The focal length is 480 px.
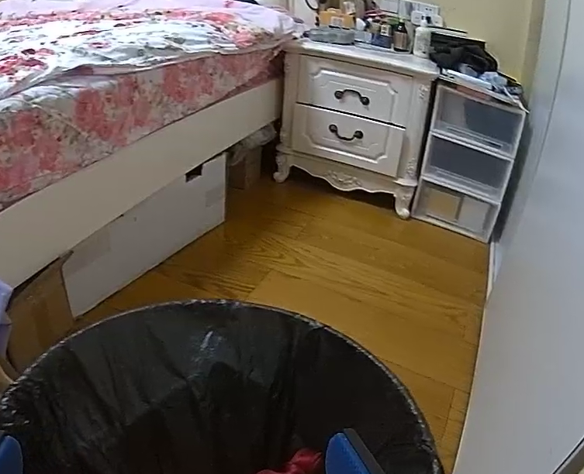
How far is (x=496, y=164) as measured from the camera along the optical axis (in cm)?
158.5

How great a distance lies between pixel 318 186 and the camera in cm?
188.9

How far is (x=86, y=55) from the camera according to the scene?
2.939 feet

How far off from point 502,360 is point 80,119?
950 millimetres

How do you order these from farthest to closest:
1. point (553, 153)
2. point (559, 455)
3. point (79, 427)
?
point (553, 153) → point (559, 455) → point (79, 427)

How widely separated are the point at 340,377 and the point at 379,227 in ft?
4.525

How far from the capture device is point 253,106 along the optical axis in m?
1.568

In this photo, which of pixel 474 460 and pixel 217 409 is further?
pixel 474 460

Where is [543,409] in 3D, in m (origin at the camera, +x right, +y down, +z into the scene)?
(0.328, 0.193, 0.515)

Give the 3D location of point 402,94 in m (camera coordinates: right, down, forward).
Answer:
(0.390, -0.486, 1.562)

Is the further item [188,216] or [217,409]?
[188,216]

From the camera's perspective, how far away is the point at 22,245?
2.643 ft

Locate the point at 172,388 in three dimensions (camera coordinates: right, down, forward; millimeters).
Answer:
(-83, 107, 318)

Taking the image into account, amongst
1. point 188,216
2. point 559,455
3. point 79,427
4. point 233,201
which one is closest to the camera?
point 79,427

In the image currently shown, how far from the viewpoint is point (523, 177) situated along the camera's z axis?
4.851ft

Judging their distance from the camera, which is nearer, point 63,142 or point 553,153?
point 63,142

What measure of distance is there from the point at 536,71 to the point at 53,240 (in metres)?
1.685

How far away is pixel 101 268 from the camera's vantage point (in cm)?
111.5

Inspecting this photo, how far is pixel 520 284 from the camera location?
0.964 meters

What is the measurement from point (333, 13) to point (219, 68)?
75.5cm

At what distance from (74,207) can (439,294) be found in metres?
1.027

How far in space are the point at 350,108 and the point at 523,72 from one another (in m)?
0.787

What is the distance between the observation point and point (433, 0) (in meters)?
1.741
